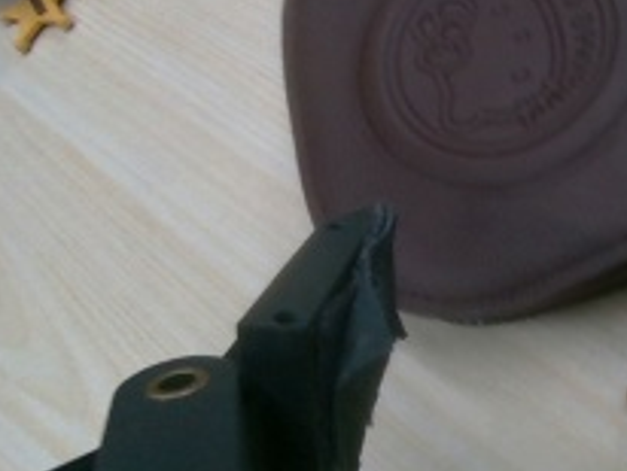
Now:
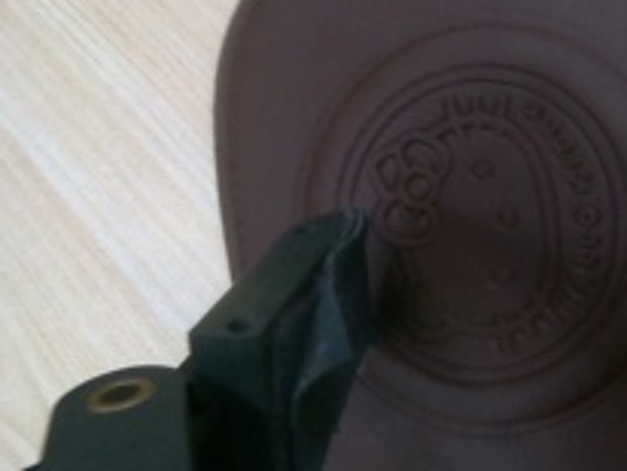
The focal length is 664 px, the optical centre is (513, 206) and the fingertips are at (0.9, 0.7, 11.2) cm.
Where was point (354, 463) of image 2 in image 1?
[414, 242]
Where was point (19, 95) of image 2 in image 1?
[73, 105]
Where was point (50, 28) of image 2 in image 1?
[107, 50]
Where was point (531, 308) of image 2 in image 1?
[545, 90]
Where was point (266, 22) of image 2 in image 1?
out of view
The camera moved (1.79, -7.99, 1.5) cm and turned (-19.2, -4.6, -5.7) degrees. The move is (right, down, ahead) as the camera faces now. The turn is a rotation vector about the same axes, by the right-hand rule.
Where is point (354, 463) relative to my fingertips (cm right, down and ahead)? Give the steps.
In image 1: (414, 242)
Lens distortion: small
Corrected for the turn = (414, 242) rotated by (19.2, 4.6, 5.7) degrees = (474, 7)
Shift in y = 7 - 463 = -456 px
Pixels from centre = 7 - 206 = -199 px
Depth = (focal length * move down - pixels from centre * move ahead) / shift = (664 * (-7.99) - (-199) * 1.5) / (-456) = (-5305.36 - (-298.5)) / (-456) = -5006.86 / (-456) = 11.0 cm
Right of the camera = (x - centre x) * depth / focal length = (354 - 513) * 11.0 / 664 = -2.6 cm
Down from the camera = (y - centre y) * depth / focal length = (463 - 206) * 11.0 / 664 = 4.3 cm
From the fingertips = (right, down, depth) - fingertips = (-2.6, 4.3, 11.0) - (0.9, 0.7, 11.2) = (-3.5, 3.6, -0.2) cm
Between the fingers? no
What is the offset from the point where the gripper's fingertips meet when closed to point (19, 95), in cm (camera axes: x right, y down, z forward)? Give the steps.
In image 1: (73, 105)
Lens distortion: small
Corrected for the turn = (73, 105) rotated by (19.2, 4.6, 5.7) degrees = (122, -179)
Shift in y = -179 - 95 = -274 px
Pixels from centre = -179 - 206 = -385 px
Depth = (focal length * move down - pixels from centre * move ahead) / shift = (664 * (-7.99) - (-385) * 1.5) / (-274) = (-5305.36 - (-577.5)) / (-274) = -4727.86 / (-274) = 17.3 cm
Right of the camera = (x - centre x) * depth / focal length = (19 - 513) * 17.3 / 664 = -12.9 cm
Down from the camera = (y - centre y) * depth / focal length = (95 - 206) * 17.3 / 664 = -2.9 cm
From the fingertips = (right, down, depth) - fingertips = (-12.9, -2.9, 17.3) - (0.9, 0.7, 11.2) = (-13.8, -3.6, 6.1) cm
Between the fingers? no
